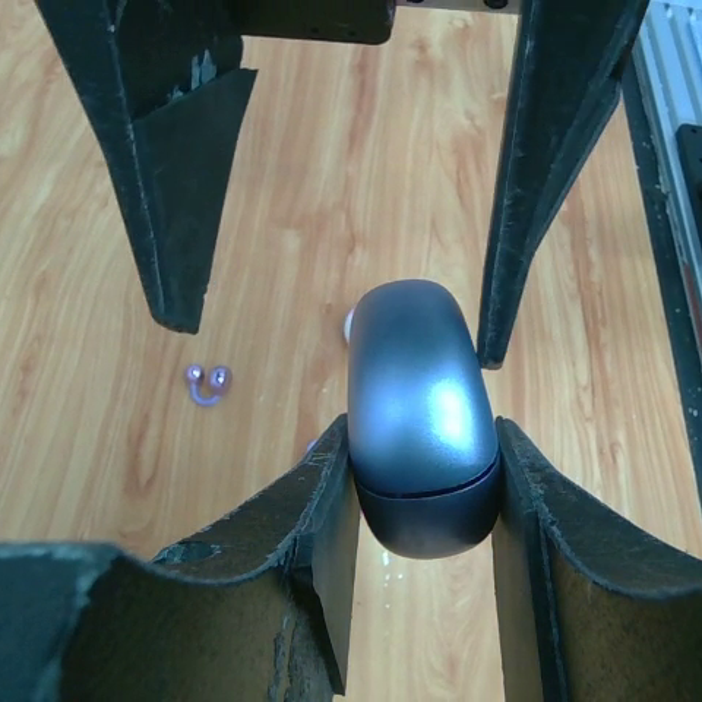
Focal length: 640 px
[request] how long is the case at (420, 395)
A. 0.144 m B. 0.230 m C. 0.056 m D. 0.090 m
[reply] C
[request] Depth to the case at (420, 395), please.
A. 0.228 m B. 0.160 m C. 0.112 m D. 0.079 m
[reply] C
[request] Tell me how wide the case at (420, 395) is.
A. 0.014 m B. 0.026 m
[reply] B
